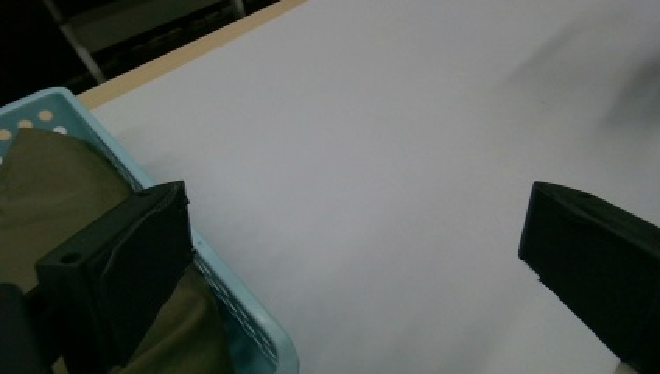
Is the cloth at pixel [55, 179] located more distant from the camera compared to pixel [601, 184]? no
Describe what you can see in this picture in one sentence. Two dark gripper fingers are spread over a plain white tabletop, with a light blue plastic basket holding olive-brown fabric on the left.
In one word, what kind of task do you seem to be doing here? Tidying
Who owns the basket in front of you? I can't tell from the photo.
